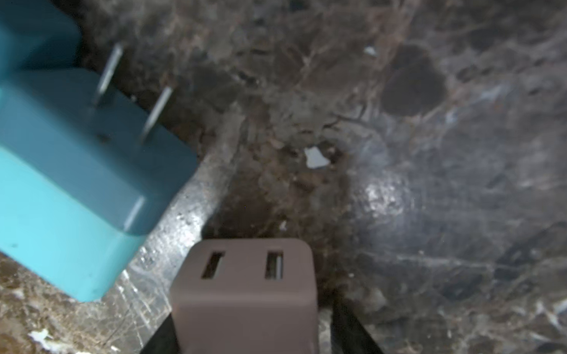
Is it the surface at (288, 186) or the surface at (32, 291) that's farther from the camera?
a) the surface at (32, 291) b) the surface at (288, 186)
a) the surface at (32, 291)
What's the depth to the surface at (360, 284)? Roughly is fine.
4 inches
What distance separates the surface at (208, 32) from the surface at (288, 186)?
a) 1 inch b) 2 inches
b) 2 inches
